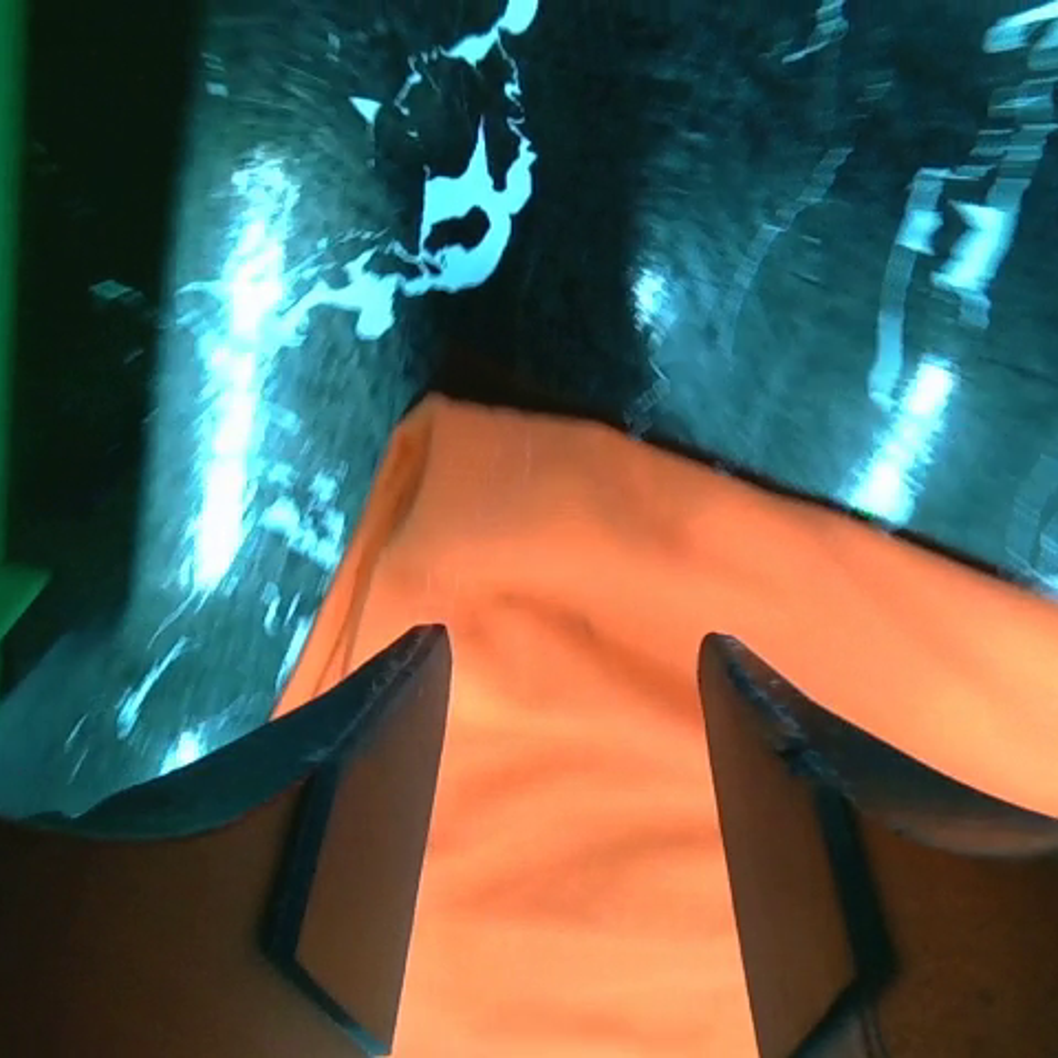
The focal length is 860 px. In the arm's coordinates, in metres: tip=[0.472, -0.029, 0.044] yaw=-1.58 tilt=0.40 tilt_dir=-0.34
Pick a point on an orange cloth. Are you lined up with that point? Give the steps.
Orange cloth: pixel (578, 556)
Where the gripper would land: (556, 563)
Error right in the picture ≈ 0.005 m
Error up in the picture ≈ 0.001 m
Picture right, in the arm's axes = (cos(yaw), sin(yaw)) = (cos(-1.58), sin(-1.58)) = (-0.009, -1.000)
Picture up, in the arm's axes = (-sin(yaw), cos(yaw)) = (1.000, -0.009)
Move = error right × picture right + error up × picture up = 0.005 × (-0.009, -1.000) + 0.001 × (1.000, -0.009) = (0.001, -0.005) m
New position = tip + move = (0.472, -0.029) + (0.001, -0.005) = (0.473, -0.034) m
Distance to move = √(0.001² + (-0.005)²) = 0.005 m
Lined up (within 0.02 m)? 0.005 < 0.02, so yes
